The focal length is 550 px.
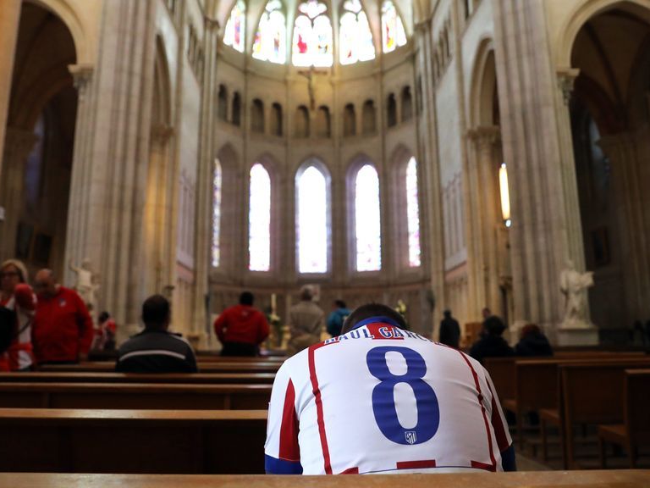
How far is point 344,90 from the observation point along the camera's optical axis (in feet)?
102

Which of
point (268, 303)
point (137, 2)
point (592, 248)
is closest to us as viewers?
point (137, 2)

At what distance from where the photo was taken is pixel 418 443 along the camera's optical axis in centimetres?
162

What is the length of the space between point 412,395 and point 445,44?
955 inches

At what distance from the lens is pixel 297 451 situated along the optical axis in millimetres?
1799

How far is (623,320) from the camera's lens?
20.9 metres

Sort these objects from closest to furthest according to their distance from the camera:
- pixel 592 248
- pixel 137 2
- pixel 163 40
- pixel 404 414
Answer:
pixel 404 414
pixel 137 2
pixel 163 40
pixel 592 248

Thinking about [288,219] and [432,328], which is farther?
[288,219]

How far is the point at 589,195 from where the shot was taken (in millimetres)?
24107

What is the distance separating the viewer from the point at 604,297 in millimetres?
22076

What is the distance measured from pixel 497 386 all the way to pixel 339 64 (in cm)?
2685

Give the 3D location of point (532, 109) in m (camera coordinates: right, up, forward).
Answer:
(5.51, 3.56, 14.92)

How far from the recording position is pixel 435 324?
24587 millimetres

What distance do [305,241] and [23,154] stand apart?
573 inches

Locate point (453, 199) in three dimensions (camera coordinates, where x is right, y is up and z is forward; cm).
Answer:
(531, 184, 2320)

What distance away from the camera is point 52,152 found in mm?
23472

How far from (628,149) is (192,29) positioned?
17.7 m

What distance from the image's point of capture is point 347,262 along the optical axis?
29752 mm

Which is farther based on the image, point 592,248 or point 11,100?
point 592,248

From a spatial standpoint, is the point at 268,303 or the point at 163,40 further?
the point at 268,303

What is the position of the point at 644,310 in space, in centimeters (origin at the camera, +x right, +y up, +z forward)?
(1137, -237, 2017)

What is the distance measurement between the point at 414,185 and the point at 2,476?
28.5m

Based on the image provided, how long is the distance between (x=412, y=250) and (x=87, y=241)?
18.5m
